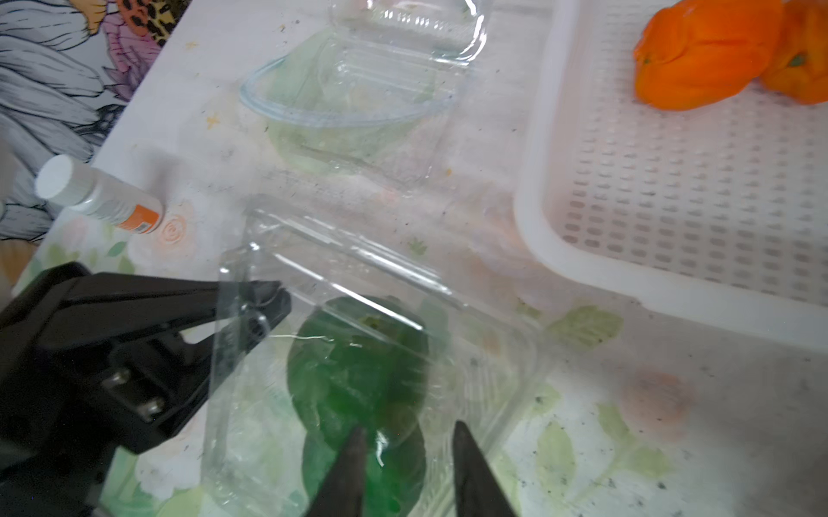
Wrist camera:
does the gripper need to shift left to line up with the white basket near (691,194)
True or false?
false

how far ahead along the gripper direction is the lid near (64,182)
approx. 18.8 cm

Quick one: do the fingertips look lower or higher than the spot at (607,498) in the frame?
higher

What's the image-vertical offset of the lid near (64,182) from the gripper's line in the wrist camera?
4.0 cm up

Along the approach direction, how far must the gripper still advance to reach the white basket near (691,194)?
approx. 16.0 cm

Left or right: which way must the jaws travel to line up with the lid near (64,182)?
left

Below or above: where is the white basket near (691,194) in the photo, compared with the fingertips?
above

